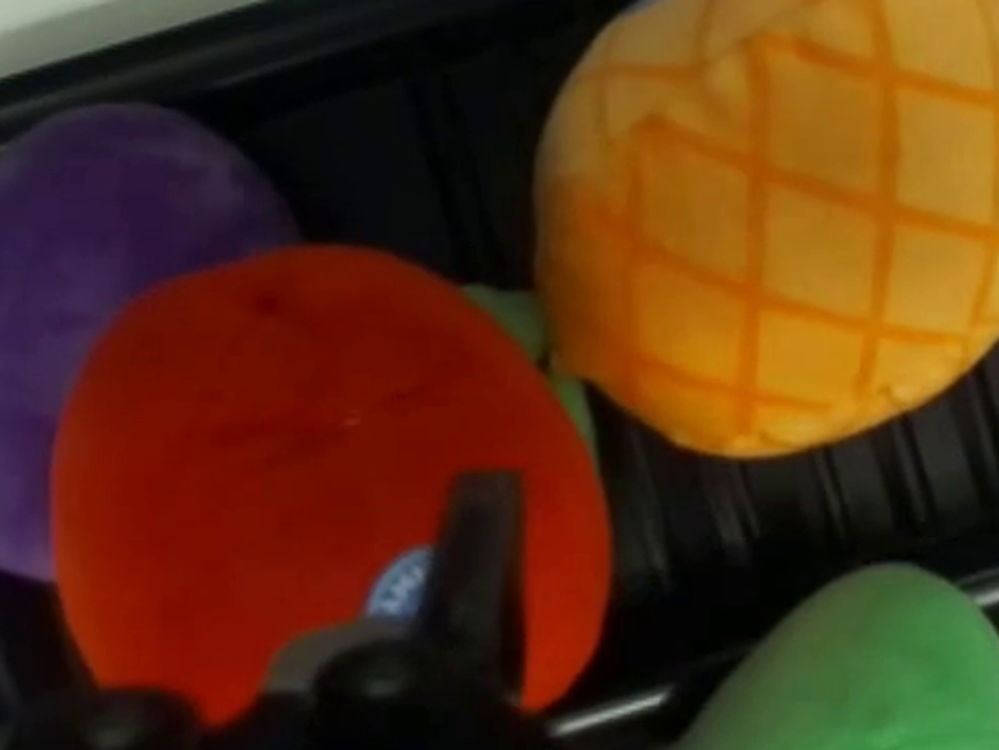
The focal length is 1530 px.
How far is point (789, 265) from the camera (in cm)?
22.4
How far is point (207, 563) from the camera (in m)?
0.19
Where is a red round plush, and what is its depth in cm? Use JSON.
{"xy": [315, 446], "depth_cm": 19.1}
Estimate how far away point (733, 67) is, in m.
0.22
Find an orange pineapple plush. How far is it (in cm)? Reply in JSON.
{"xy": [814, 178], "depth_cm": 22.0}
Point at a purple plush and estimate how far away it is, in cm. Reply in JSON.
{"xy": [78, 261], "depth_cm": 24.2}
